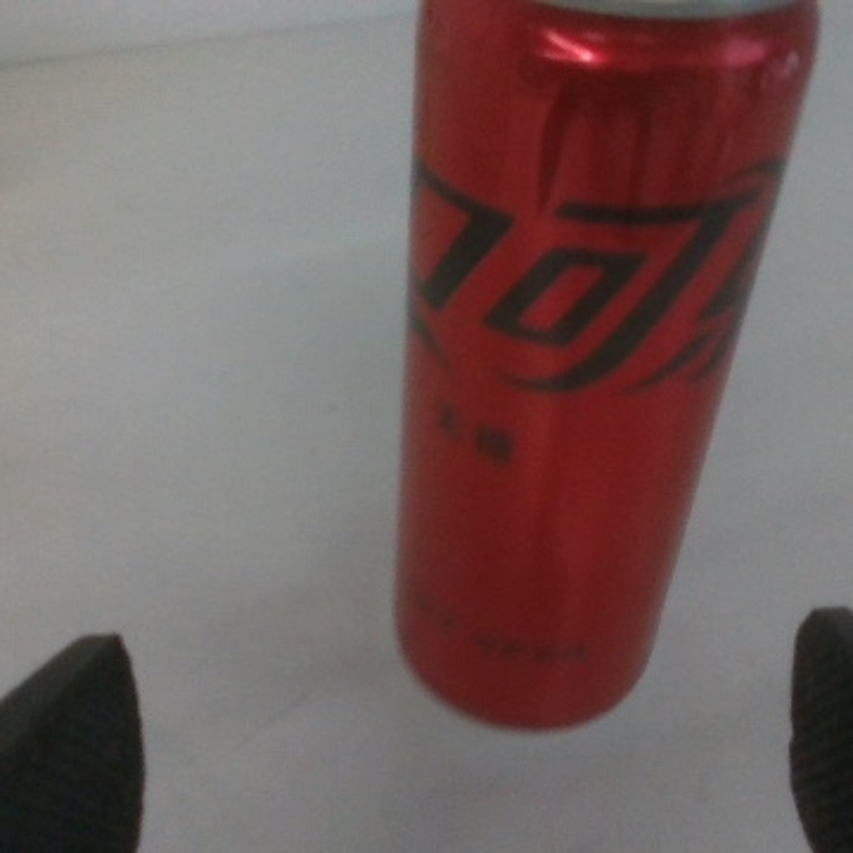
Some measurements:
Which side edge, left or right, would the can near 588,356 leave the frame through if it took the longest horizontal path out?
left
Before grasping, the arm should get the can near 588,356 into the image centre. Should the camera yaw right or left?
right
